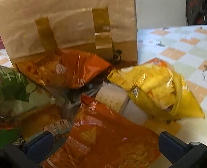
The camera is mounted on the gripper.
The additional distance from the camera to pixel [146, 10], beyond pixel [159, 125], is 140.1 cm.
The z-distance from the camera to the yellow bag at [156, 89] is 22.4 cm.
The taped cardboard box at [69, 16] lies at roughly 30.5 cm from the camera.
